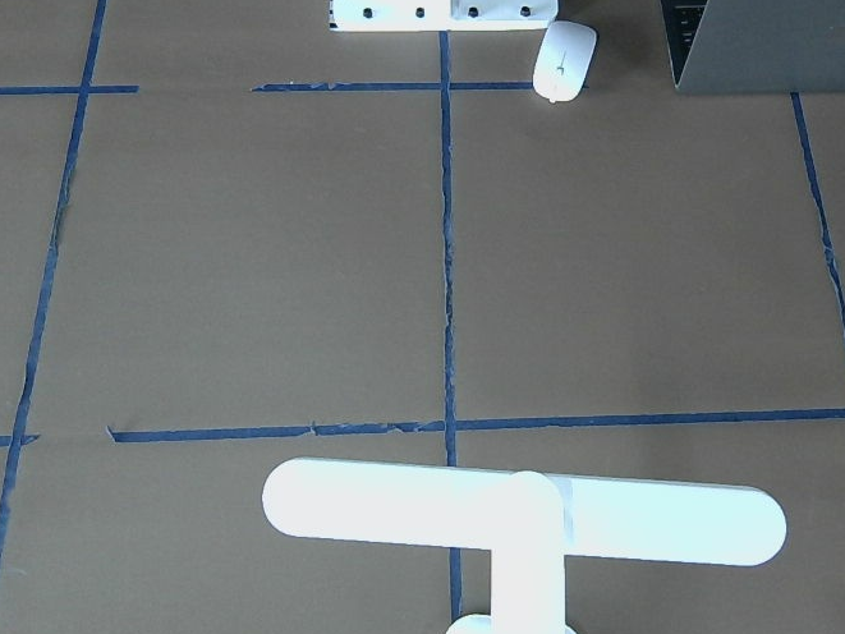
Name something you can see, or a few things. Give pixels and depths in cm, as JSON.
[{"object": "white computer mouse", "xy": [564, 56], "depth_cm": 99.2}]
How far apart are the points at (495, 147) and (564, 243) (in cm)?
13.9
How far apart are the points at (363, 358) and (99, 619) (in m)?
0.32
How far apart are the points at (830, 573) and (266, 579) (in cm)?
50.2
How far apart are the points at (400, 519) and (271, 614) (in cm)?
36.1
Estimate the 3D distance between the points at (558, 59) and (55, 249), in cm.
56.7
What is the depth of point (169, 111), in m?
0.96
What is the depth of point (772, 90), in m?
1.00
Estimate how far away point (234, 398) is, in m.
0.84
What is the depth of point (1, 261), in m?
0.89
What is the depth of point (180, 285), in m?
0.88
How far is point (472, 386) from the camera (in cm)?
85.3
